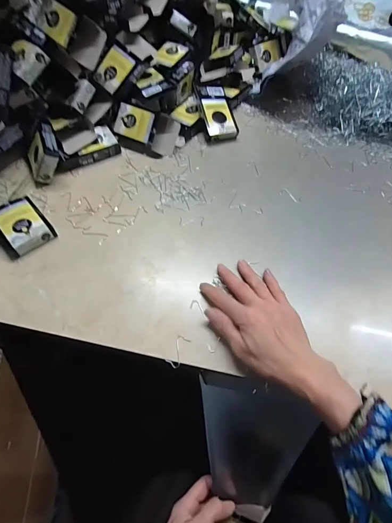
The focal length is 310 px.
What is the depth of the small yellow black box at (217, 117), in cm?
53.5
